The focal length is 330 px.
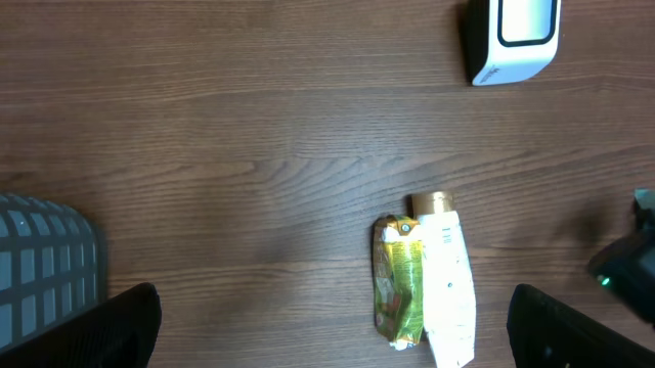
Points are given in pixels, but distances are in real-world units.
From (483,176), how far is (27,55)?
579mm

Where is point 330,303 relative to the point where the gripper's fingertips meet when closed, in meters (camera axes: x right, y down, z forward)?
(0.002, 0.108, 0.303)

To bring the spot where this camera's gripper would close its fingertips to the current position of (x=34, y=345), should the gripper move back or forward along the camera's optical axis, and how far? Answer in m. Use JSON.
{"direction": "back", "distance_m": 0.034}

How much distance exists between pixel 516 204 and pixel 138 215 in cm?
46.9

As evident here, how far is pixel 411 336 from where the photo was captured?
1.142 ft

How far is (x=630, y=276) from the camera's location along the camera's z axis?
274 mm

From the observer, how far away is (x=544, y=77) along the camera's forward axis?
452mm

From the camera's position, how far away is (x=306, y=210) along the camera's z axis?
0.405 meters

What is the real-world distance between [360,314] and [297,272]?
0.092 m

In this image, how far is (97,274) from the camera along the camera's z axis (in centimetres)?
35.7

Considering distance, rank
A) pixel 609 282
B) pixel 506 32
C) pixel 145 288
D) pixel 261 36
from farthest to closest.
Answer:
pixel 261 36
pixel 506 32
pixel 609 282
pixel 145 288

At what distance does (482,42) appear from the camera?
39.4 cm

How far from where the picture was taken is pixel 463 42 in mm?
445

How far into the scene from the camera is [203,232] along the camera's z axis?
0.392 m

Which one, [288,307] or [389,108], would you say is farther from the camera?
[389,108]

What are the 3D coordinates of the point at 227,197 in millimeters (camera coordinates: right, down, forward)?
(-121, 15, 398)

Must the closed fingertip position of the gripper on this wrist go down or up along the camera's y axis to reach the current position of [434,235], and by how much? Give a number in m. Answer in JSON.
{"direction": "down", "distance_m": 0.023}

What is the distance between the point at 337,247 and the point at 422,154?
160 millimetres

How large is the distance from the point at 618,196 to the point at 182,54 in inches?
23.71

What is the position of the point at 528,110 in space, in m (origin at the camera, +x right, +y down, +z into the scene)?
(0.269, -0.100, 0.445)

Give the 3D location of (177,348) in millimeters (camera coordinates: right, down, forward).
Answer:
(-174, 187, 377)

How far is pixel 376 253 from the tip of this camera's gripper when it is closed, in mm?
304

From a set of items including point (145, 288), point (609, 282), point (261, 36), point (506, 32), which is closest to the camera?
point (145, 288)

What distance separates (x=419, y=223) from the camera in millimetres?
366

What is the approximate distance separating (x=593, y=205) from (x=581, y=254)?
0.219ft

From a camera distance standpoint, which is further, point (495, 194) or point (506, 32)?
point (495, 194)

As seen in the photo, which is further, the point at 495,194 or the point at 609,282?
the point at 495,194
